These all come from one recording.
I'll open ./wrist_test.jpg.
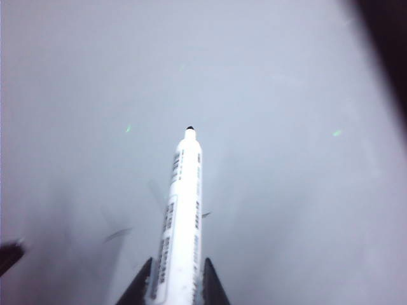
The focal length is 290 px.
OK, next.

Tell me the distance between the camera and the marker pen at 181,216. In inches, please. About 4.1 inches.
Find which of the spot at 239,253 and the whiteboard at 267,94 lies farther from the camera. The spot at 239,253 sits farther back.
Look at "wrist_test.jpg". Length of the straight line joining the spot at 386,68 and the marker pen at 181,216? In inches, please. Straight line: 8.2 inches.
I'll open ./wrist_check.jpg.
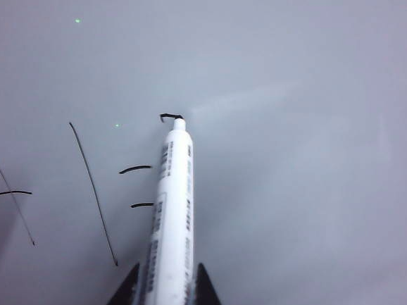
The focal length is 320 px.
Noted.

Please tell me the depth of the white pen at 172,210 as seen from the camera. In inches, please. About 4.2 inches.
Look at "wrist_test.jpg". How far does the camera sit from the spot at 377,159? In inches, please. Looks like 9.8 inches.
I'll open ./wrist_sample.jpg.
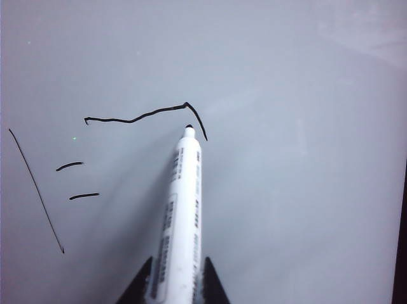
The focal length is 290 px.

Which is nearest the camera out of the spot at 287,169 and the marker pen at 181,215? The marker pen at 181,215, I think.
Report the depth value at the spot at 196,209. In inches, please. 4.3 inches from the camera.
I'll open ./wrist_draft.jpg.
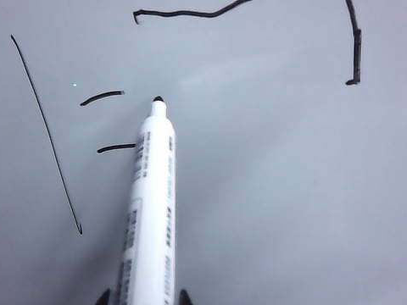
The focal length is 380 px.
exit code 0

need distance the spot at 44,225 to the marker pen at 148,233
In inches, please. About 7.1 inches.
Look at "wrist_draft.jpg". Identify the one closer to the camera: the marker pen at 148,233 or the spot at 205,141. It looks like the marker pen at 148,233 is nearer.
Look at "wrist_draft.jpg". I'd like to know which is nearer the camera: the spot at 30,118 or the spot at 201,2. The spot at 201,2 is the nearer one.
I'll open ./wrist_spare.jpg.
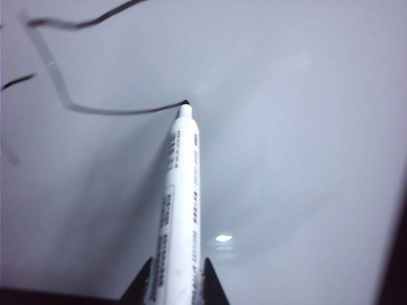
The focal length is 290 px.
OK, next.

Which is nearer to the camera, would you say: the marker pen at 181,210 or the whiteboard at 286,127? The marker pen is nearer the lens.
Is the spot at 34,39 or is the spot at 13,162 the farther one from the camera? It would be the spot at 13,162.
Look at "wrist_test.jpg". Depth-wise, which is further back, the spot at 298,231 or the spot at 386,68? My answer is the spot at 298,231.
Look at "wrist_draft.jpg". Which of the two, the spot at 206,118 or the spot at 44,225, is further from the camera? The spot at 44,225 is farther.
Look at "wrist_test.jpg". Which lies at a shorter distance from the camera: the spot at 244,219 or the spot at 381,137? The spot at 381,137, I think.
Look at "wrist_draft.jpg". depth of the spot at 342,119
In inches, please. About 6.0 inches from the camera.
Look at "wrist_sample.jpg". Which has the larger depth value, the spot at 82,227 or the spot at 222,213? The spot at 82,227 is more distant.
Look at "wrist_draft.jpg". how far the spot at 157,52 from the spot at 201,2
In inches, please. That's roughly 1.1 inches.
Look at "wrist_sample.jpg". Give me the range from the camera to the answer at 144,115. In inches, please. 7.4 inches or so.
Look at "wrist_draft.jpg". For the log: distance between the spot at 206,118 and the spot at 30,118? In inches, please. I get 4.1 inches.
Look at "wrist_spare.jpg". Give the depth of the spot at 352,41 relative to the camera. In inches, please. I'd estimate 5.0 inches.
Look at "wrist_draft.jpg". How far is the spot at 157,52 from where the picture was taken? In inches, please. The camera is 6.4 inches from the spot at 157,52.
